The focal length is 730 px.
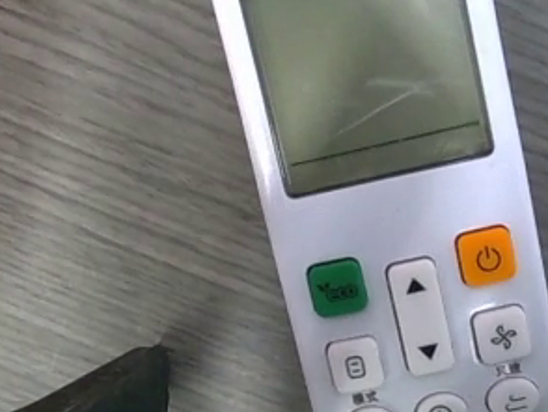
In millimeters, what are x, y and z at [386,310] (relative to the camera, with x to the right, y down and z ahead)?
(19, 17, 120)

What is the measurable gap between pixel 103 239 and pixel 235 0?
0.058 meters

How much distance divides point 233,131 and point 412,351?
5.6 centimetres

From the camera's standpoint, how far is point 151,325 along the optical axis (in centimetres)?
15.2

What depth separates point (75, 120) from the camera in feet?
0.492

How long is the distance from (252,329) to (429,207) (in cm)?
5.0

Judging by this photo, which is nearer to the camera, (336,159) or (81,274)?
(336,159)

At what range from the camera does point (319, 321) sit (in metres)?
0.122

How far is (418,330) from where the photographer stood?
12.0cm

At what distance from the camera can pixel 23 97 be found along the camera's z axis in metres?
0.151

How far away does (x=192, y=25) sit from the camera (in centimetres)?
14.5

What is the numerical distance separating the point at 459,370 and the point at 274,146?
1.91 inches

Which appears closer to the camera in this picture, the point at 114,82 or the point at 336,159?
the point at 336,159

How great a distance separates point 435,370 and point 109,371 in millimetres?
57

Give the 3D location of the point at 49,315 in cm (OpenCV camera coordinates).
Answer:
(-4.5, 2.3, 15.5)

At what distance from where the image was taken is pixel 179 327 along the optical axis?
151 mm

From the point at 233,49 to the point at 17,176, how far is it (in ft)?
0.189

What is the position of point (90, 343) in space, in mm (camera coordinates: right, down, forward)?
(-37, 29, 154)

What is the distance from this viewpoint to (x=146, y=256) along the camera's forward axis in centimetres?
15.1

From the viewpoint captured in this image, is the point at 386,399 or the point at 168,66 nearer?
the point at 386,399

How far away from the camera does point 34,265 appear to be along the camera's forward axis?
0.154 metres
